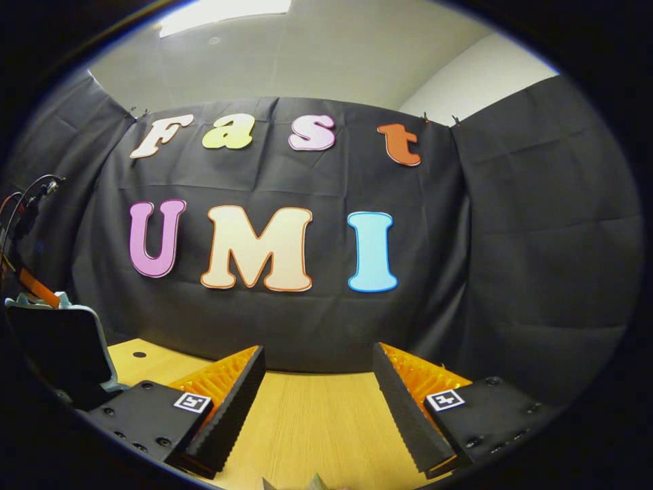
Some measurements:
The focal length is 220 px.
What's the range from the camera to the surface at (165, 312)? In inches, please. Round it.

21 inches

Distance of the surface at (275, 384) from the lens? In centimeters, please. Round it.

51 centimeters

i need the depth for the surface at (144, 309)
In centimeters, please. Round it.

51 centimeters

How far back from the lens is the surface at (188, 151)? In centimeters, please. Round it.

69 centimeters

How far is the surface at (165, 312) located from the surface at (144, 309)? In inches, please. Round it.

3 inches

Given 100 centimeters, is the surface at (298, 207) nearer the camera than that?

yes

